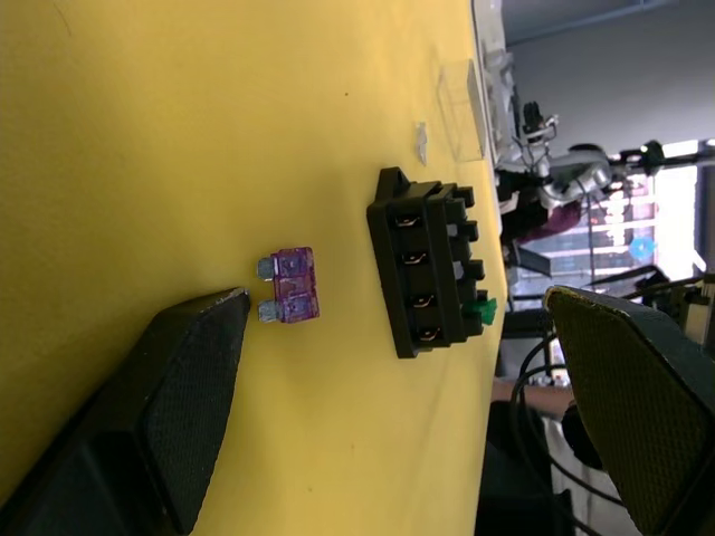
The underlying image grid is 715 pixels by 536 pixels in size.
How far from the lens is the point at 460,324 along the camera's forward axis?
0.172m

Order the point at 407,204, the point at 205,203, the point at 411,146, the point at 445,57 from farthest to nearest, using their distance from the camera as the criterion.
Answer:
the point at 445,57
the point at 411,146
the point at 407,204
the point at 205,203

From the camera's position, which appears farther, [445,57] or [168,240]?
[445,57]

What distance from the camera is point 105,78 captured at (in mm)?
73

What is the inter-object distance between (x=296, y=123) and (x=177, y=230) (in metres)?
0.055

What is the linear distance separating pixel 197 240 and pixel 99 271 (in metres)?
0.022

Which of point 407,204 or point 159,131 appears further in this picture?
point 407,204

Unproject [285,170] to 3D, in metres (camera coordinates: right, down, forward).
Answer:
(-0.019, -0.026, 0.118)

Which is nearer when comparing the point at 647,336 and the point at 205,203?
the point at 647,336

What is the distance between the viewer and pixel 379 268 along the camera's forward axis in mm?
168

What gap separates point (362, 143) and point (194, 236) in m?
0.094

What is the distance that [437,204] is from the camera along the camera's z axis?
15.7 centimetres

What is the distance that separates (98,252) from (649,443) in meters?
0.091

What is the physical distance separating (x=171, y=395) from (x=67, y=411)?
0.015 meters

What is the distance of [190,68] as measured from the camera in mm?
90

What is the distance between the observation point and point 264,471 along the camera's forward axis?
0.097 metres

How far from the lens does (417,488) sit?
0.611 ft

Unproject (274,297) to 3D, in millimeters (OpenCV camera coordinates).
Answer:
(-20, 7, 107)

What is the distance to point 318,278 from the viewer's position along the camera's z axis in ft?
0.420

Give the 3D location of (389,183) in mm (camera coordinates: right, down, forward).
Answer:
(12, -33, 172)

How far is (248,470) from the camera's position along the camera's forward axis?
9.2cm

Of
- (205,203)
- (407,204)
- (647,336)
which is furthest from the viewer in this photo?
(407,204)

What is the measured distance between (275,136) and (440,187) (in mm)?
82
